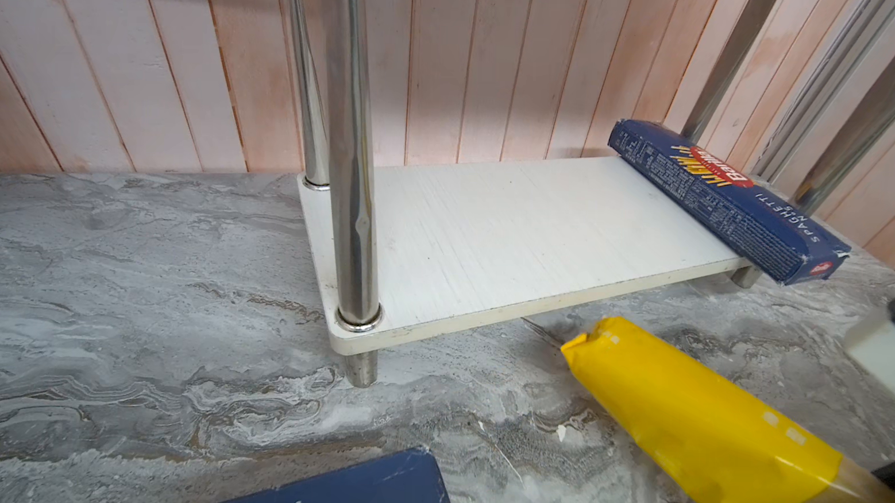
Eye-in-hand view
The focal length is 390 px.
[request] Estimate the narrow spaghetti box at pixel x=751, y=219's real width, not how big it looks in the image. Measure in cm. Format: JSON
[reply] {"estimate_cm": 6.4}
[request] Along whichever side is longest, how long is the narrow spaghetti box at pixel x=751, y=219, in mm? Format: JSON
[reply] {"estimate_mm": 273}
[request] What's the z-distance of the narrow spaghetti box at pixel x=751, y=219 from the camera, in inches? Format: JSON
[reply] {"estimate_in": 14.4}
